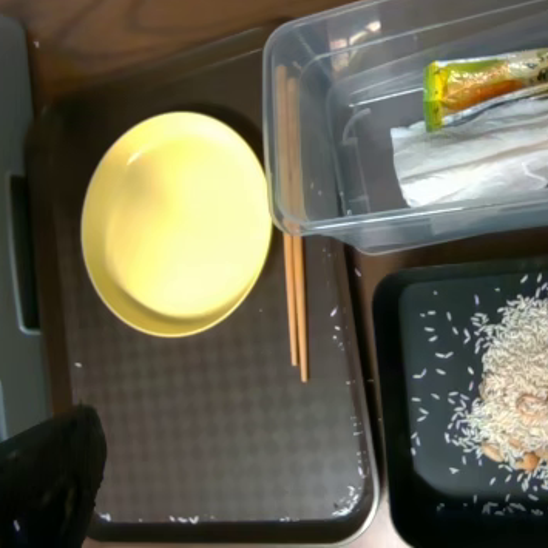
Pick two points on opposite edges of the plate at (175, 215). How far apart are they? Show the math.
True span ≈ 18.8 cm
Opposite edges: (176, 113), (176, 335)
Span in the image = 335 − 113 = 222 px
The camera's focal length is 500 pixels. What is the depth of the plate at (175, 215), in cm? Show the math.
Distance from the camera = focal length × true span / span in the image = 500 × 18.8 / 222 = 42.3 cm
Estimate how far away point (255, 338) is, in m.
0.405
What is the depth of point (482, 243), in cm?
35.4
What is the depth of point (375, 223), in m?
0.273
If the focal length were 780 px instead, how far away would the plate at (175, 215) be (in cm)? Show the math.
Distance from the camera = focal length × true span / span in the image = 780 × 18.8 / 222 = 66.1 cm
